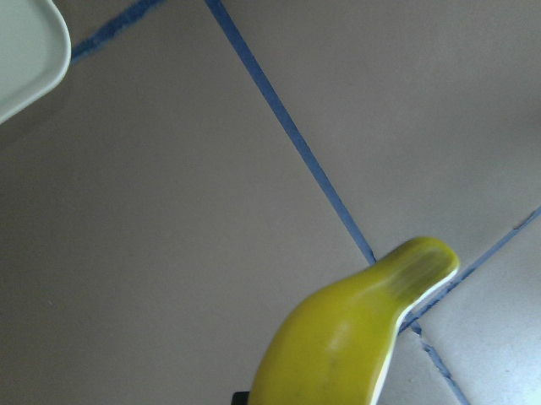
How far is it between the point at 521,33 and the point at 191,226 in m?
0.361

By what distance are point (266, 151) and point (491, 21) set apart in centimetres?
24.4

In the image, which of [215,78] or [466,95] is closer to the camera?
[215,78]

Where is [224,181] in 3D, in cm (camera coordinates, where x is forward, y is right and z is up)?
(33.0, -3.9, 1.9)

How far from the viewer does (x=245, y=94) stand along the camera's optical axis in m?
0.312

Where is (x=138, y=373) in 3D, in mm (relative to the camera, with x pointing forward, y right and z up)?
(359, -121, -155)

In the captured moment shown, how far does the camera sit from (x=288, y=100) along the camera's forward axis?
1.067 ft

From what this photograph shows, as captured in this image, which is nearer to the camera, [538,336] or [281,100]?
[281,100]

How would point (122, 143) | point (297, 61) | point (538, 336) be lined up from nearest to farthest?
point (122, 143) → point (297, 61) → point (538, 336)

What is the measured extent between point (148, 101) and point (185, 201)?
83mm

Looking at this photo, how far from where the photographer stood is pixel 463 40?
1.179 feet

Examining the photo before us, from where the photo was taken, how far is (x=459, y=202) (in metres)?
0.419

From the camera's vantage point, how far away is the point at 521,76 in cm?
39.2

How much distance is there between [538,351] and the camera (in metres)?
0.555

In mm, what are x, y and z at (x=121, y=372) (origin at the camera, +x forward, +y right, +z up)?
(353, -135, -151)

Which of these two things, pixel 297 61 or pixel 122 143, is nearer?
pixel 122 143

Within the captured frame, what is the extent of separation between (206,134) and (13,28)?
0.142m

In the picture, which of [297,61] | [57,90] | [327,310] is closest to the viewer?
[327,310]

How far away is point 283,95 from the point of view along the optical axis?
32.3 centimetres

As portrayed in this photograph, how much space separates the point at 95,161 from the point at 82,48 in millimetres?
79

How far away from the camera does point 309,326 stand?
0.151 meters

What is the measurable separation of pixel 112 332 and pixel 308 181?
21.6 centimetres

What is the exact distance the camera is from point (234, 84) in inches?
12.10
